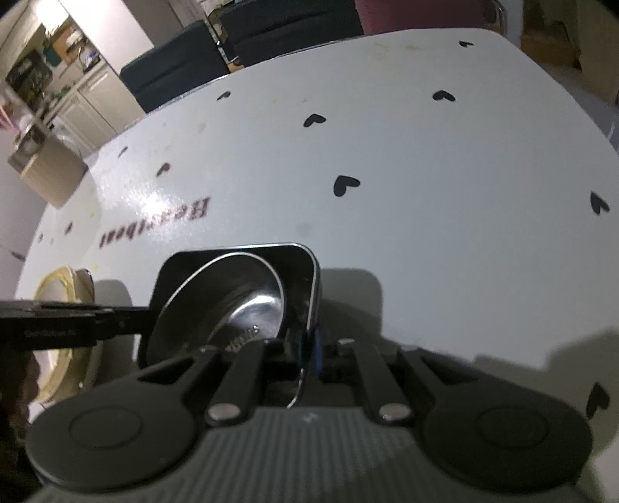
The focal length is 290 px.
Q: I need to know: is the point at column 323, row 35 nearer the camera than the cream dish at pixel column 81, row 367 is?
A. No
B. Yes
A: A
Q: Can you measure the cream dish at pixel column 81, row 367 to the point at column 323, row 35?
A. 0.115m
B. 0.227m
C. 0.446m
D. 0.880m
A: D
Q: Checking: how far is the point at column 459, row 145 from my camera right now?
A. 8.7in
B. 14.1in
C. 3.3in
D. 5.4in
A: A
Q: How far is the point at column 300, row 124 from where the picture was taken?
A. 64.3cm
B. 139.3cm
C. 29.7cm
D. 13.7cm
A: C
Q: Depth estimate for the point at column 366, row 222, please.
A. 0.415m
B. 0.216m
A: B
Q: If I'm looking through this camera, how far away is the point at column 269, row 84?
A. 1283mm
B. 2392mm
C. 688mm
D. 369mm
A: D
